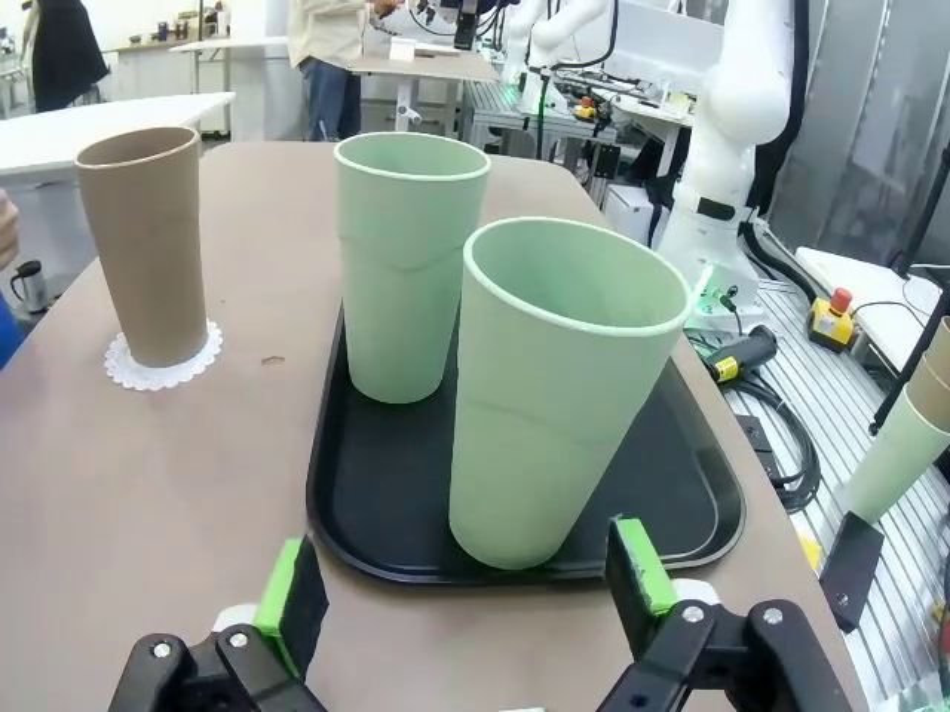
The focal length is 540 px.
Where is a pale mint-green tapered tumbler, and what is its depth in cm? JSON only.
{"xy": [410, 186], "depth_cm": 24.7}
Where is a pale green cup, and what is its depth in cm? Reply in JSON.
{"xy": [539, 422], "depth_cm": 18.7}
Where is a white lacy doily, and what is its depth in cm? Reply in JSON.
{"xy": [123, 370], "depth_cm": 33.8}
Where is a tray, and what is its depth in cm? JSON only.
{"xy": [380, 459], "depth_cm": 31.5}
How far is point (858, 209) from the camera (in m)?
2.659
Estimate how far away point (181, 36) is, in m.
3.175
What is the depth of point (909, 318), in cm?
82.5
